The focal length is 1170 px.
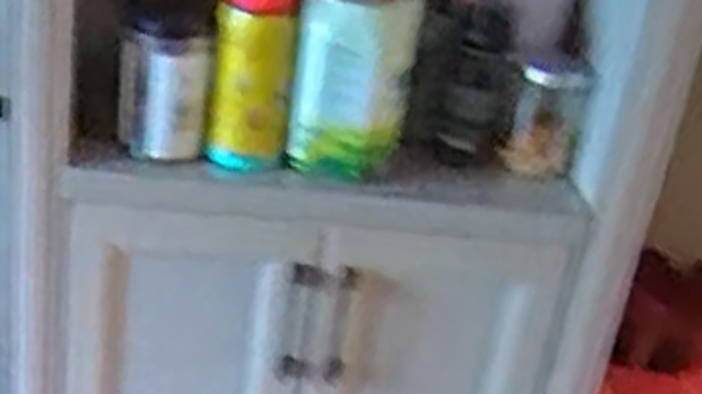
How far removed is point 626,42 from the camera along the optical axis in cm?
124.0

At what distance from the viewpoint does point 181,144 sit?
1.176 metres

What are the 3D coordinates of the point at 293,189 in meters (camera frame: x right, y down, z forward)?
(-0.058, -0.008, 1.183)

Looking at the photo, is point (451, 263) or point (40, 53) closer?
point (40, 53)

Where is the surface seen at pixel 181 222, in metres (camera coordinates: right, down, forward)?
(-0.174, 0.026, 1.196)

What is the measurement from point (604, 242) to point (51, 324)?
1.934 ft

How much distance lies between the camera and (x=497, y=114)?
48.89 inches

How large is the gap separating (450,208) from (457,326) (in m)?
0.139

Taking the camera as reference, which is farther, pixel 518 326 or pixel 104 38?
pixel 518 326

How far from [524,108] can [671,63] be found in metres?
0.152

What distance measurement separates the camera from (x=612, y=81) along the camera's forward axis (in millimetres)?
1258

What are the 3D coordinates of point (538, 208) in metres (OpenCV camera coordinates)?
(0.196, 0.012, 1.244)

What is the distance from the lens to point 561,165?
1.259 meters

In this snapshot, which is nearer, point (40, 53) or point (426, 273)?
point (40, 53)

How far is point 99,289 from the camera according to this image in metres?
1.220

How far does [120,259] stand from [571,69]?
1.711 feet

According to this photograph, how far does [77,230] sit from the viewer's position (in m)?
1.194

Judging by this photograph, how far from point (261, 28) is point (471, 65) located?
0.743 ft

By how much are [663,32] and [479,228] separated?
0.270m

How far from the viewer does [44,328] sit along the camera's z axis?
48.44 inches

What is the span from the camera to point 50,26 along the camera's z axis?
1.084m
